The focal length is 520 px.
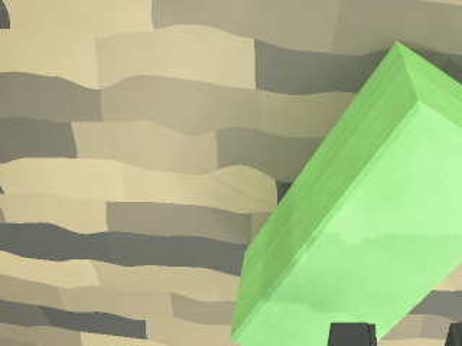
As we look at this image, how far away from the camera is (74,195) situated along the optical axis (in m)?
0.17

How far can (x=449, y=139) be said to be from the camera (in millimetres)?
93

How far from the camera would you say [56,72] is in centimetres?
14.2

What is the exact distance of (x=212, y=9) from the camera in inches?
4.97

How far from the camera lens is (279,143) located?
143mm

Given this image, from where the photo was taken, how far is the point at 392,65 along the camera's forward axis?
4.54 inches

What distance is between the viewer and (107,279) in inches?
7.21
